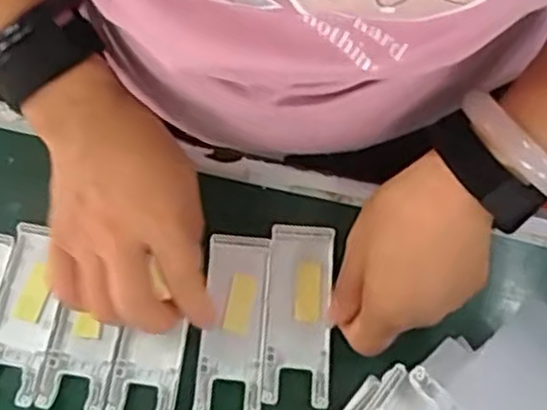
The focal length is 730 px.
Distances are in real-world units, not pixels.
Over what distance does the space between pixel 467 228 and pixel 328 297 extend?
114 millimetres

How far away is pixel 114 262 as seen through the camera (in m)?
0.381

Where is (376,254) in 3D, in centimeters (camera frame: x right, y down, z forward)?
(5.4, 2.5, 39.7)

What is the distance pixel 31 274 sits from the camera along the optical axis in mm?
465

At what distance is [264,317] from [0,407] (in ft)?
0.551

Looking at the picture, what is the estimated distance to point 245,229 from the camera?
47.2 centimetres

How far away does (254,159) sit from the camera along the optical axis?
493 millimetres

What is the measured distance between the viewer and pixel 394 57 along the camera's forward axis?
0.280 meters

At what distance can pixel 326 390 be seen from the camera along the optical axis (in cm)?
44.4

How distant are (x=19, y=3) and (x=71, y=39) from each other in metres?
0.033

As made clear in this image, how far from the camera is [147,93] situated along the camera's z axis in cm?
43.9

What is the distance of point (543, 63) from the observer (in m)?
0.367

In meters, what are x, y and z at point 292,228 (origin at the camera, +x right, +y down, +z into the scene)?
(0.011, 0.014, 0.472)

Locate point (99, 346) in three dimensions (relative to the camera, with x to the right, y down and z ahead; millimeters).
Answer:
(-107, 85, 453)

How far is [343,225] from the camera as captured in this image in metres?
0.469

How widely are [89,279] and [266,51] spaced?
0.536 feet
